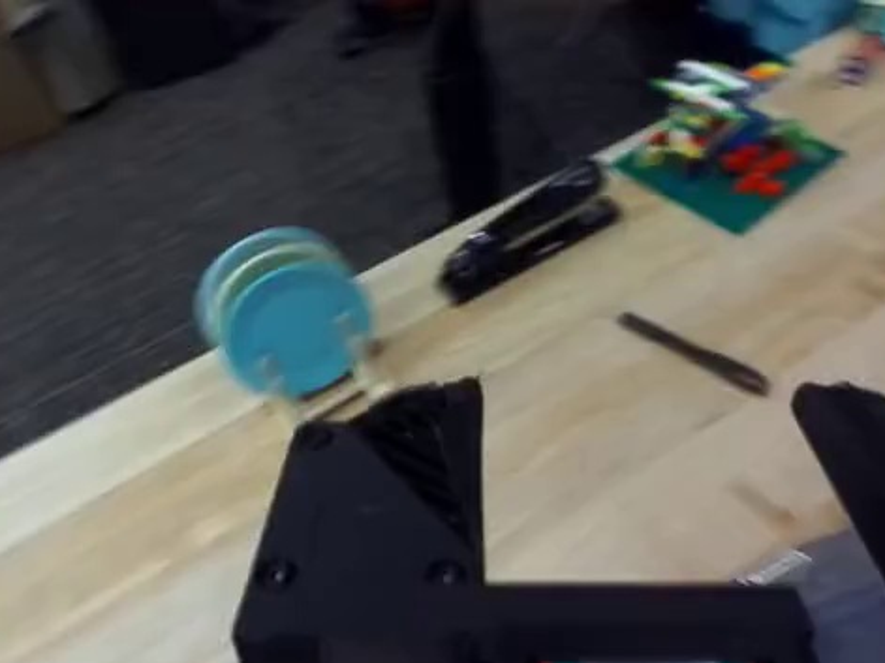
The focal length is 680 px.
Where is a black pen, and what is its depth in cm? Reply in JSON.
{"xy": [696, 352], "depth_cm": 53.5}
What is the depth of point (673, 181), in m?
0.673
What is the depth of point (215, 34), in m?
2.840
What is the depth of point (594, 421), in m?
0.516
